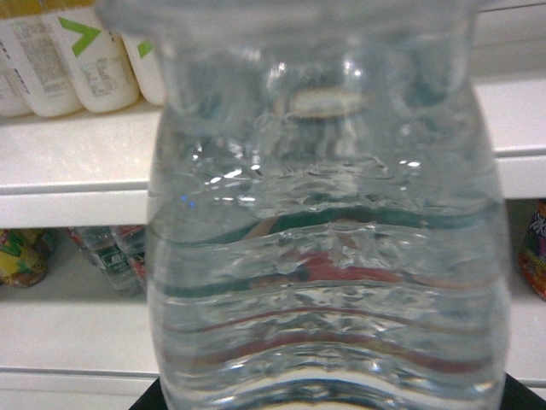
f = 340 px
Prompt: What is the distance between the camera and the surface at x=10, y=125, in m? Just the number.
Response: 0.392

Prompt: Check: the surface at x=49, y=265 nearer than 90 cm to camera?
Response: yes

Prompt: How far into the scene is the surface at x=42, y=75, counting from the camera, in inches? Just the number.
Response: 14.2

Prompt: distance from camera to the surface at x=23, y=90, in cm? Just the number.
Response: 36.9

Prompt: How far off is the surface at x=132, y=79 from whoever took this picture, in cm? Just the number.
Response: 37.4

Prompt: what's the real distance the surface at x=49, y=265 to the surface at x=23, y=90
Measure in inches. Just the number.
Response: 15.6

